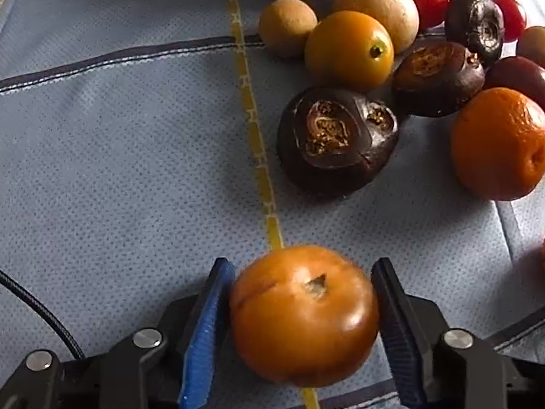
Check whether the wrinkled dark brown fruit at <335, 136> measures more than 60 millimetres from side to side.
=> no
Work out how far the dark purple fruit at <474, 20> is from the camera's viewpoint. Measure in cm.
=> 16.8 centimetres
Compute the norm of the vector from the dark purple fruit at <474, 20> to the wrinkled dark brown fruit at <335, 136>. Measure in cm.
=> 10.9 centimetres
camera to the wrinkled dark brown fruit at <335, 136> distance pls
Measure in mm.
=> 133 millimetres
